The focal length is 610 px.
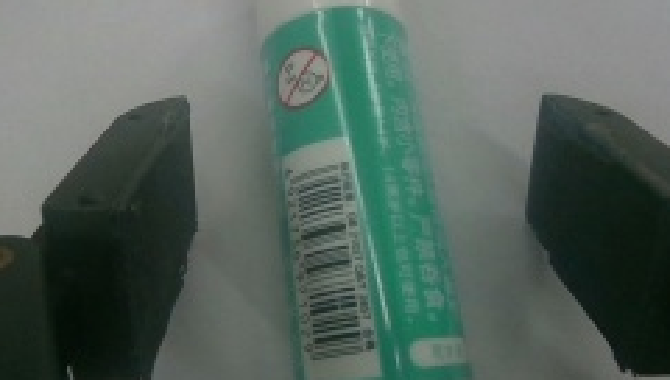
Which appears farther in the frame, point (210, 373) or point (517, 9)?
point (517, 9)

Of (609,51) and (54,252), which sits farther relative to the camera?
(609,51)

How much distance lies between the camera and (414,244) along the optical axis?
0.266ft

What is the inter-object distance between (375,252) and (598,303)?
1.14 inches

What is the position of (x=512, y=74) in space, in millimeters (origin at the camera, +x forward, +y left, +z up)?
(116, -34, 22)

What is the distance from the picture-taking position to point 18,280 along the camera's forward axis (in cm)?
6.3

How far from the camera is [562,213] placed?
0.09 m

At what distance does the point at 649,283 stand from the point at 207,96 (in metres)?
0.08

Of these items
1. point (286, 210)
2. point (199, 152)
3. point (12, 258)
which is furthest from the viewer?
point (199, 152)

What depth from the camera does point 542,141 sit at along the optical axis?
8.8cm

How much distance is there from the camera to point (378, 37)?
0.09 m

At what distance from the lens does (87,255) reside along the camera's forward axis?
66 mm

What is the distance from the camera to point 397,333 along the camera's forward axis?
7.7 centimetres

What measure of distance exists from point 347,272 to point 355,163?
1.5 centimetres

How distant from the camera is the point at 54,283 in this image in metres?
0.07

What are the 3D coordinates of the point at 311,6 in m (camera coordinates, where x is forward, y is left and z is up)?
(0.093, 0.004, 0.029)

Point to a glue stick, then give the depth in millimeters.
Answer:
(358, 216), 81 millimeters

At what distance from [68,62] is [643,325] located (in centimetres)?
10.9
